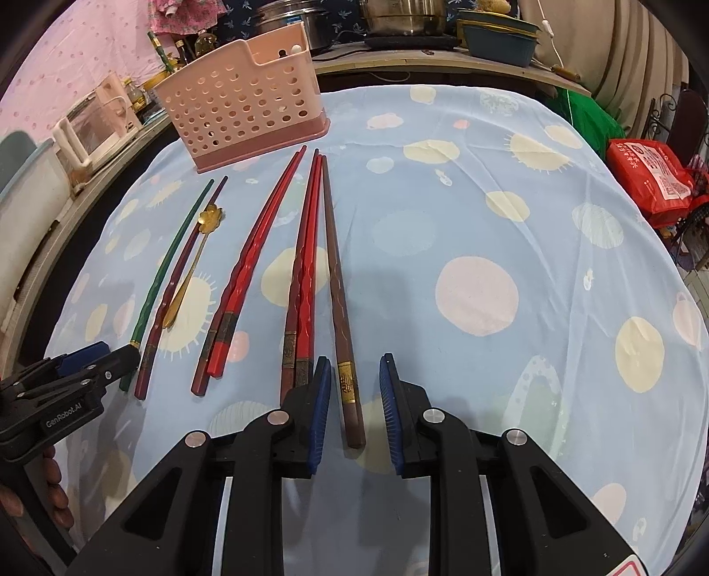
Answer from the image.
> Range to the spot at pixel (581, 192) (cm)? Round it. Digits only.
16
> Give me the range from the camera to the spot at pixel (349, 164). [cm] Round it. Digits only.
22
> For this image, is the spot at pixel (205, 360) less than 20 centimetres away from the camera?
yes
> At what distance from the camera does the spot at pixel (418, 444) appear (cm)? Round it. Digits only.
7
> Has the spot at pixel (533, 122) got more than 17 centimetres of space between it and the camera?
yes
